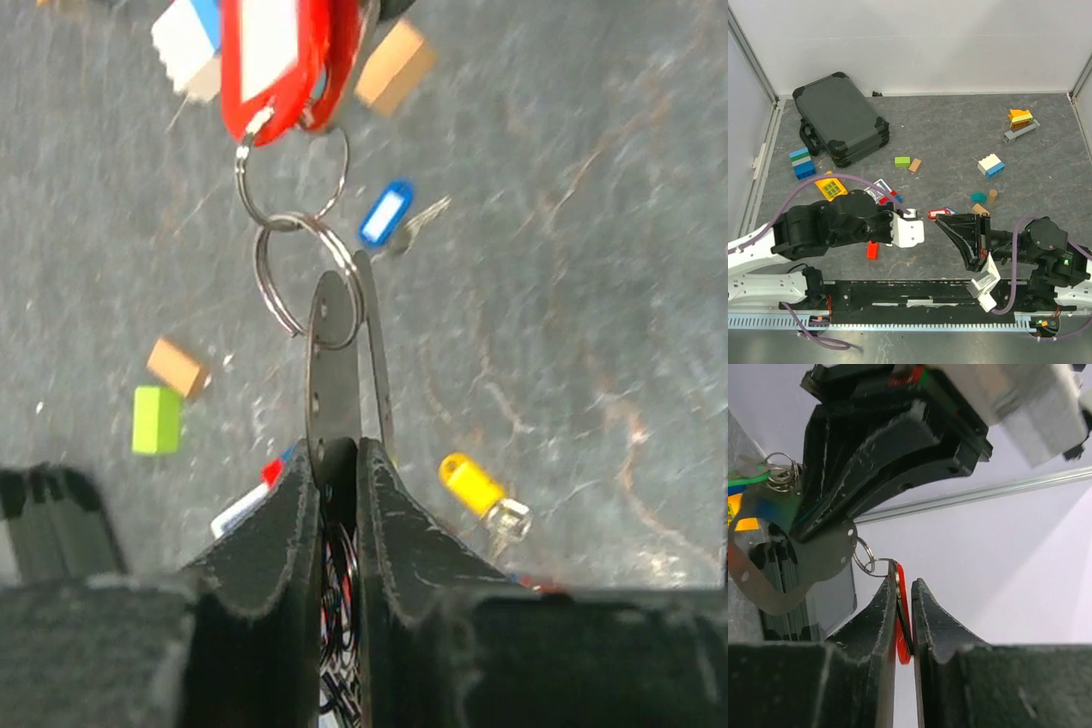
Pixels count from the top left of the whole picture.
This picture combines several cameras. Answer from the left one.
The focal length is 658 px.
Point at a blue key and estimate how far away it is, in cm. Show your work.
Pixel: (387, 212)
Edge pixels: (365, 245), (407, 181)
Apparent span = sqrt((407 - 365)^2 + (245 - 181)^2) = 77 px
Real span ≈ 4.9 cm
Depth = focal length * real span / apparent span = 658 * 4.9 / 77 = 41.9 cm
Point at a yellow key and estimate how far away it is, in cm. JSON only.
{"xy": [475, 486], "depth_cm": 39.1}
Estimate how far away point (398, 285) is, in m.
0.43
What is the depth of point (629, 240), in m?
0.36
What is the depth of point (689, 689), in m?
0.03
